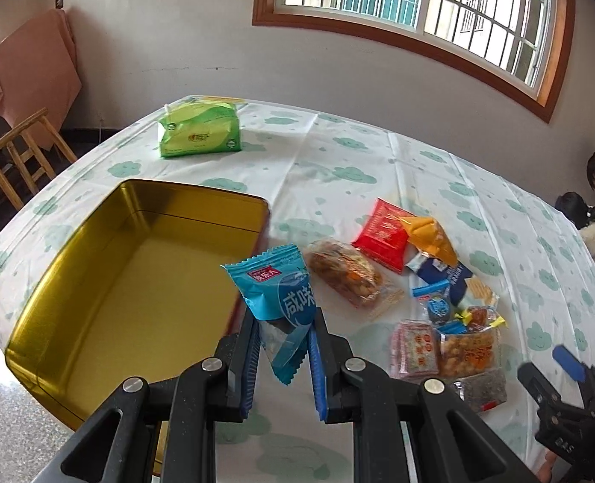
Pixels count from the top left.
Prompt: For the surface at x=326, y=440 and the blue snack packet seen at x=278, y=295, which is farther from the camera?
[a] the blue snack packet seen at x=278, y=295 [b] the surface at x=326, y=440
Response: b

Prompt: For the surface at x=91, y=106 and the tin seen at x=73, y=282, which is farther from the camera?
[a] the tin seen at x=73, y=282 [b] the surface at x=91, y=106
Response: b

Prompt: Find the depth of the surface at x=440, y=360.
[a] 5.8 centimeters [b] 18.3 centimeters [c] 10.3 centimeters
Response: b

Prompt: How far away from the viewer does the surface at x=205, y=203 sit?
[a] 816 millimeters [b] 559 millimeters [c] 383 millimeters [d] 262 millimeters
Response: d

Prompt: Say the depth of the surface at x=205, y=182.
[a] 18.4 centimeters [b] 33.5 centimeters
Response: b

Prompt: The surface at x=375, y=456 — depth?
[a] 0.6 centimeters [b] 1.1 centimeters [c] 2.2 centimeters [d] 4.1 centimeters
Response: d

